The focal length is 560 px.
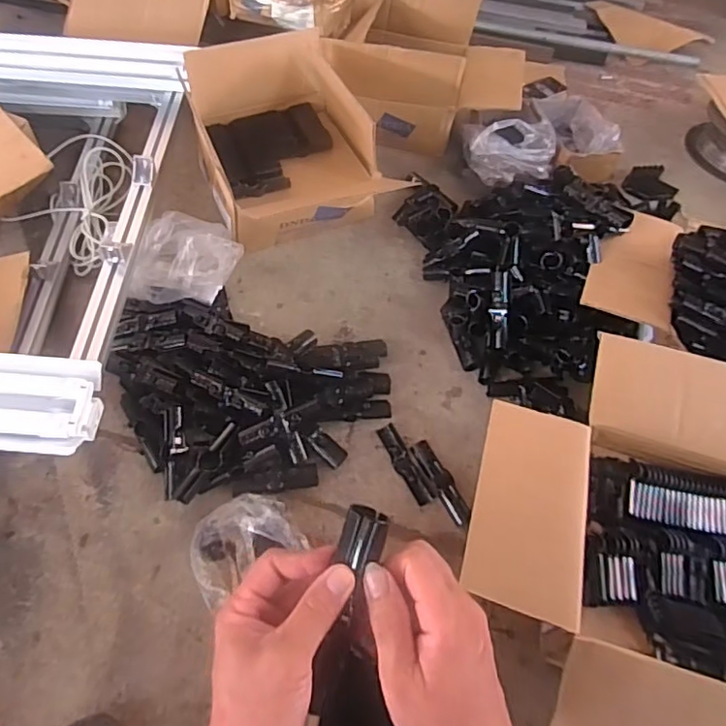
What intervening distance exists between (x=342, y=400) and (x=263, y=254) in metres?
0.359

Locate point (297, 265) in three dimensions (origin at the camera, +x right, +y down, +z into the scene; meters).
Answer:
(-0.136, -0.204, 1.097)

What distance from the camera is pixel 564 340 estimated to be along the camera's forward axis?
989 mm

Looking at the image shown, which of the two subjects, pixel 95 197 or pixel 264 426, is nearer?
pixel 264 426

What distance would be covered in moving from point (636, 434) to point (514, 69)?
87.3 cm

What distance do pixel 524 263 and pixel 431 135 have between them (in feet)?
1.332

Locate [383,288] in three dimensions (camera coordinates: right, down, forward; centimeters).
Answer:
(3.3, -15.6, 109.4)

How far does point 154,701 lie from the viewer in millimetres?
792

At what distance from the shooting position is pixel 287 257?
110.6 centimetres

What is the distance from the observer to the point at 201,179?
46.00 inches

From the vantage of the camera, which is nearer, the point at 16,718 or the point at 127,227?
the point at 16,718

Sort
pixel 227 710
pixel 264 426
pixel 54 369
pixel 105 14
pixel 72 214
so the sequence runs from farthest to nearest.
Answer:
pixel 105 14, pixel 72 214, pixel 264 426, pixel 54 369, pixel 227 710

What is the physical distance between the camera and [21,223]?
104.7cm

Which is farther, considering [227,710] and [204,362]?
[204,362]

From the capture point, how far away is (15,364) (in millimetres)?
742

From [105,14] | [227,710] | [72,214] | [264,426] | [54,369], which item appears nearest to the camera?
[227,710]

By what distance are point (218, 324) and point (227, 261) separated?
0.371 feet

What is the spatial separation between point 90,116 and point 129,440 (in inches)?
29.86

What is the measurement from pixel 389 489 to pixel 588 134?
0.968 m

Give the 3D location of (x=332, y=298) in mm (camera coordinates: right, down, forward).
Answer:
(-63, -134, 1067)

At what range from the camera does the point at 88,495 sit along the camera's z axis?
86.7 cm

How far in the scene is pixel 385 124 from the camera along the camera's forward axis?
1.212 metres

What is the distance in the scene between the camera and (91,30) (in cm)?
113.9
